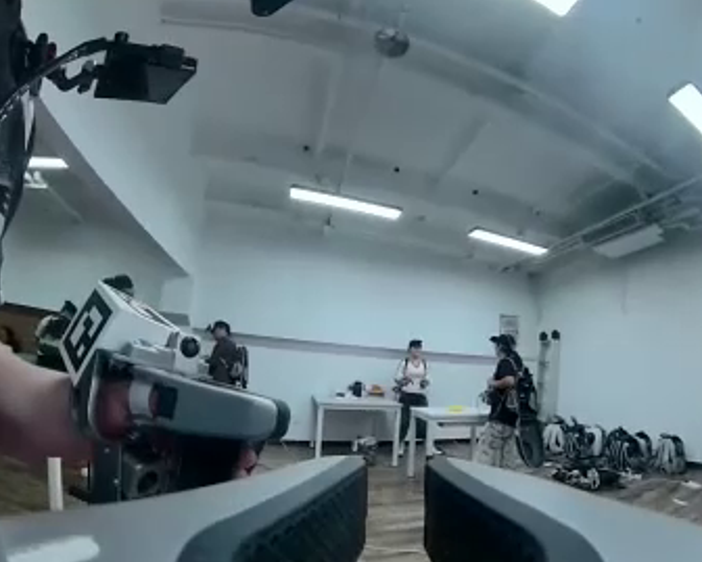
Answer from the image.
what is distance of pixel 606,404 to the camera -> 3.451 metres
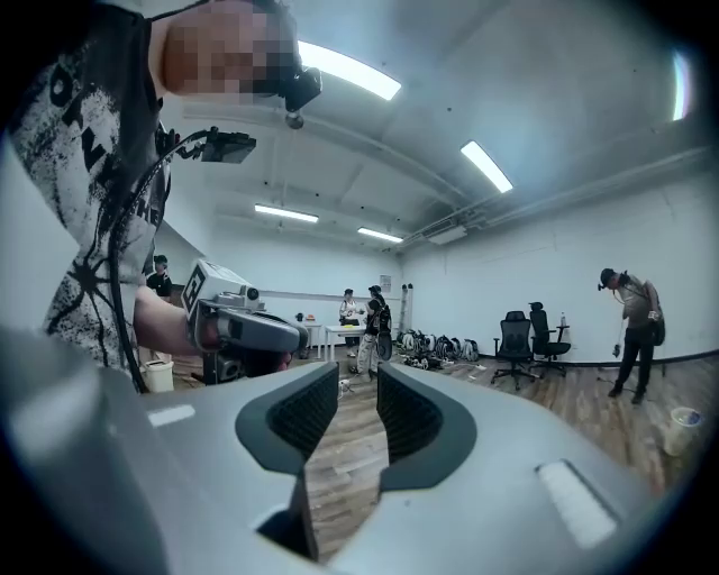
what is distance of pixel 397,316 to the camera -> 5.713 metres
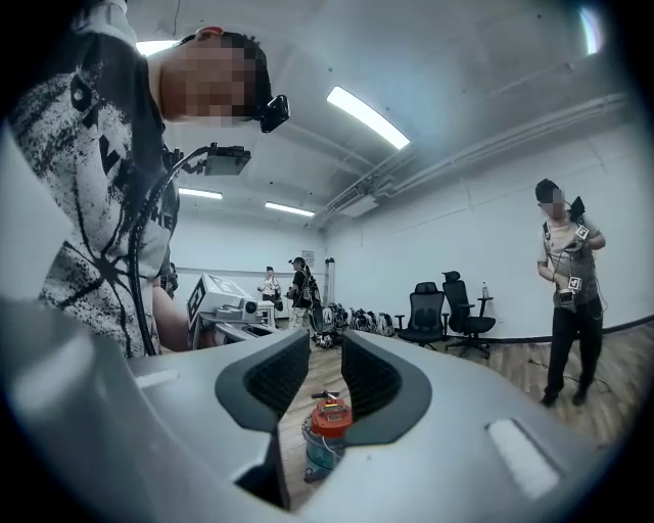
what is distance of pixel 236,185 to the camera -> 3.129 metres
